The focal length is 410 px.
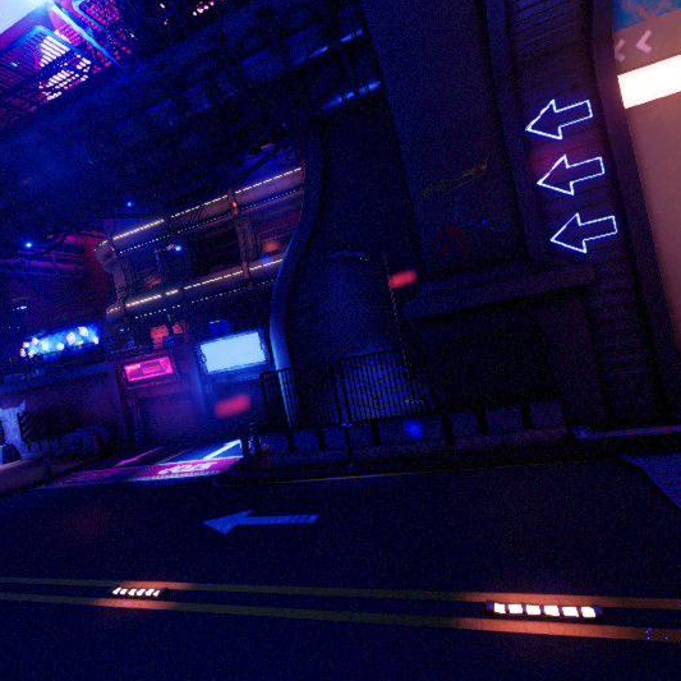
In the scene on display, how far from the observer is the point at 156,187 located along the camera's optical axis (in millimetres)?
14232

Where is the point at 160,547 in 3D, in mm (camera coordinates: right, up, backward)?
(-3795, -4336, -8565)

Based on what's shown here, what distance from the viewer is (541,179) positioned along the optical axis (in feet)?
33.8

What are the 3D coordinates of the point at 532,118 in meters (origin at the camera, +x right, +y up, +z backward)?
(4.78, 5.58, -10.27)

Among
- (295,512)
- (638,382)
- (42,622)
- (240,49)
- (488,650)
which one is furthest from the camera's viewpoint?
(240,49)

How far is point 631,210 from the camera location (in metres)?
9.55

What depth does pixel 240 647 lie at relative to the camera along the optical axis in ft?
17.0

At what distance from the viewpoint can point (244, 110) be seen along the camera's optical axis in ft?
42.3

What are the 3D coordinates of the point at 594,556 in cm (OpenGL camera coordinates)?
(342, -290, -566)

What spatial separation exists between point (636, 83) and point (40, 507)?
21.4 m

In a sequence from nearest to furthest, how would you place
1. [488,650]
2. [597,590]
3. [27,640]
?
[488,650] → [597,590] → [27,640]

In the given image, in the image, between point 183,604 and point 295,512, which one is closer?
point 183,604

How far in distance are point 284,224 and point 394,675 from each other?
23.4m

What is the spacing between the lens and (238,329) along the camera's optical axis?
26.3 m

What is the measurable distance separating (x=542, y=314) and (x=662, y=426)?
3507 mm

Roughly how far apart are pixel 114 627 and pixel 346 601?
3536mm

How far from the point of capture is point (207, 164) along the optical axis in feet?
44.2

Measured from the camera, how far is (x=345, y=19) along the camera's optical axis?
10619 mm

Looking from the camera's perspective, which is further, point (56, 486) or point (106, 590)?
point (56, 486)

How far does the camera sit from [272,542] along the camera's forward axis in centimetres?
784

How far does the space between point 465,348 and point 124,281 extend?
26.2 metres

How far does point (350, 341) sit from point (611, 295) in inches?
325

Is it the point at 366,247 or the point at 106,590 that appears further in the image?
the point at 366,247
